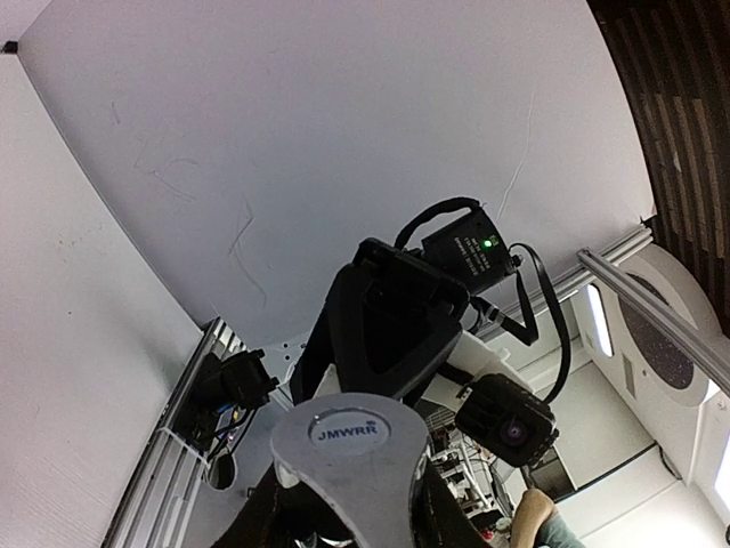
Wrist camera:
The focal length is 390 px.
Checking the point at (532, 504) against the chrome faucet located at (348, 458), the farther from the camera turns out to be the point at (532, 504).
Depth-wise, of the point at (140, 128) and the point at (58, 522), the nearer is the point at (58, 522).
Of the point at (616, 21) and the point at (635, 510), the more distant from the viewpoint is the point at (635, 510).
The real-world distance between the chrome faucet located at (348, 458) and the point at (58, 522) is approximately 0.447 metres.
